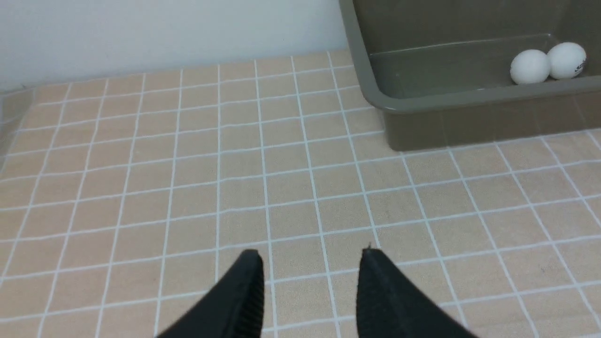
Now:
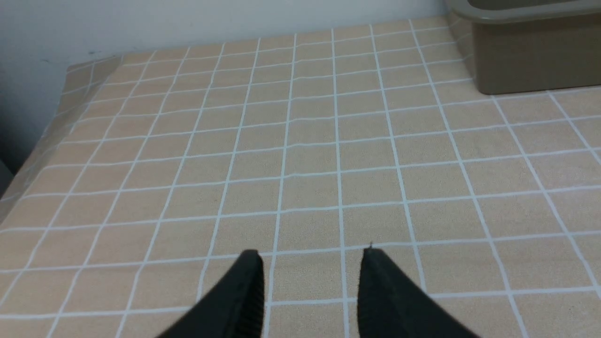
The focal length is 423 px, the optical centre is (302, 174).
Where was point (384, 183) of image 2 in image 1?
[309, 253]
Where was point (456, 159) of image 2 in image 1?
[370, 225]
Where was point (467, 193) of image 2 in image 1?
hidden
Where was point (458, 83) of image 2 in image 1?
[372, 136]
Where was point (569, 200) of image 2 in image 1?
[458, 267]
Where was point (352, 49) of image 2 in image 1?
[276, 88]
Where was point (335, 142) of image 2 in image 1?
[264, 206]
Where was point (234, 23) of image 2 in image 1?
[154, 56]
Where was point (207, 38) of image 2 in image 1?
[126, 69]
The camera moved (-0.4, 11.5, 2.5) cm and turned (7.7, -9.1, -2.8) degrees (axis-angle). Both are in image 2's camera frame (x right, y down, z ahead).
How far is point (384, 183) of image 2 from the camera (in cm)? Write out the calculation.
Same point in image 1: (309, 253)
Lens distortion: small
With the camera's turn undone = (309, 253) rotated by (-7.7, 9.1, 2.8) degrees = (373, 317)
Disparity in y = 317 - 183 = 134 px
Pixels from centre = 317 - 174 = 143 px
Depth = (focal length · move down - pixels from centre · move ahead) / disparity = (423 · 11.5 - 143 · 2.5) / 134 = (4864.5 - 357.5) / 134 = 4507 / 134 = 33.6 cm
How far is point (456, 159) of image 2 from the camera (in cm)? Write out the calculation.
Same point in image 1: (370, 225)
Lens distortion: small
With the camera's turn undone = (370, 225) rotated by (-7.7, 9.1, 2.8) degrees = (440, 293)
Disparity in y = 293 - 159 = 134 px
Pixels from centre = 293 - 174 = 119 px
Depth = (focal length · move down - pixels from centre · move ahead) / disparity = (423 · 11.5 - 119 · 2.5) / 134 = (4864.5 - 297.5) / 134 = 4567 / 134 = 34.1 cm
